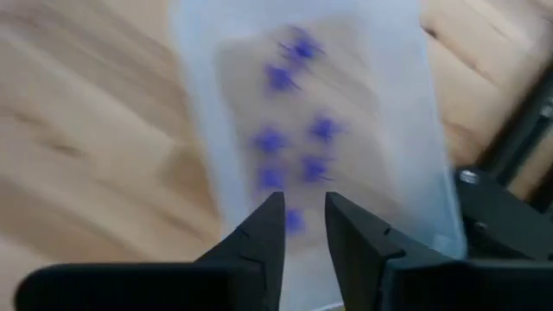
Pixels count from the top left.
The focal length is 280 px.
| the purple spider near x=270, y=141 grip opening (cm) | 2 |
